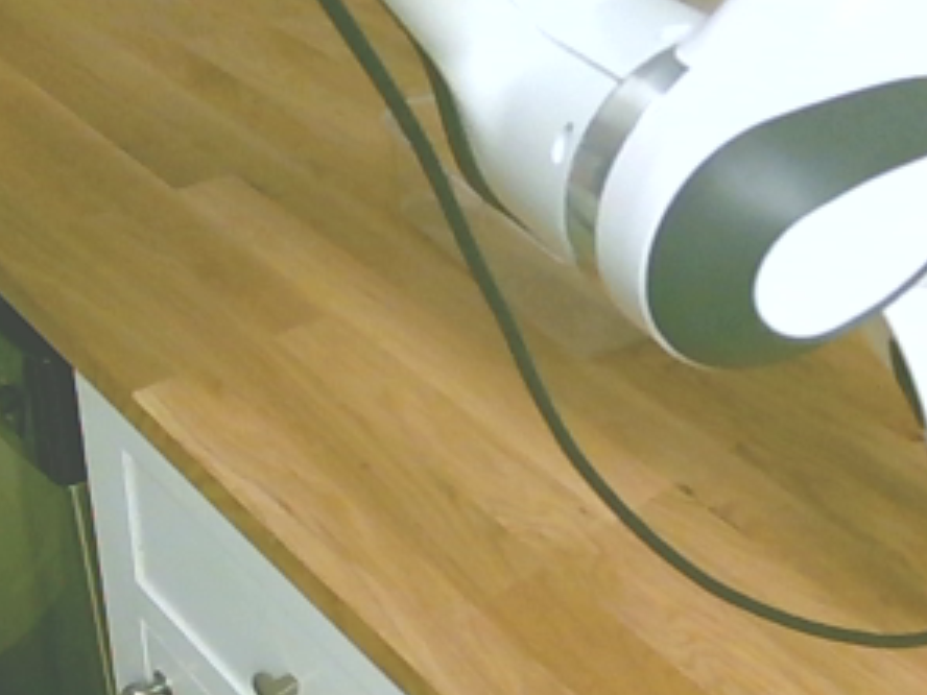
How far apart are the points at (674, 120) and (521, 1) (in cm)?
9.3
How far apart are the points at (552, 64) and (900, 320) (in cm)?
14.7
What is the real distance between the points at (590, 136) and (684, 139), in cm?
3.9
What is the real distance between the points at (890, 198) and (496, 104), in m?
0.142
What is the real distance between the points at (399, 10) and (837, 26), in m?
0.143
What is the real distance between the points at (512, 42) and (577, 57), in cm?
3.1
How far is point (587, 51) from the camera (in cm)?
39.7
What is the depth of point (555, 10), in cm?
41.6
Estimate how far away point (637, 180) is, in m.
0.353
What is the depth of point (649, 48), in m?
0.381
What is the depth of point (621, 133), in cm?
36.4
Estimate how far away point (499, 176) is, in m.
0.435
